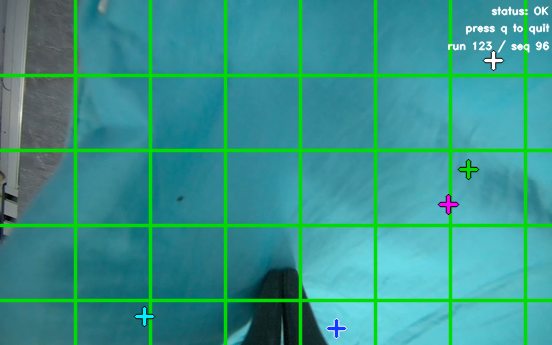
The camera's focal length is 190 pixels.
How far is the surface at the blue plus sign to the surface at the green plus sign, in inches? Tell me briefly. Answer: Around 4.0 in, point to point.
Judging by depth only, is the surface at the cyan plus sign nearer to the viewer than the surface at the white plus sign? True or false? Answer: False
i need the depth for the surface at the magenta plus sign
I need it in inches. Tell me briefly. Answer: 3.5 in from the camera.
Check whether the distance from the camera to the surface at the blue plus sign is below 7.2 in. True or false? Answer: True
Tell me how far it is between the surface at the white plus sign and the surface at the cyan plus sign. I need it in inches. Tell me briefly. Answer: Around 9.1 in, point to point.
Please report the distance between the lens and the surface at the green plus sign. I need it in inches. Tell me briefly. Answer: 3.4 in, roughly.
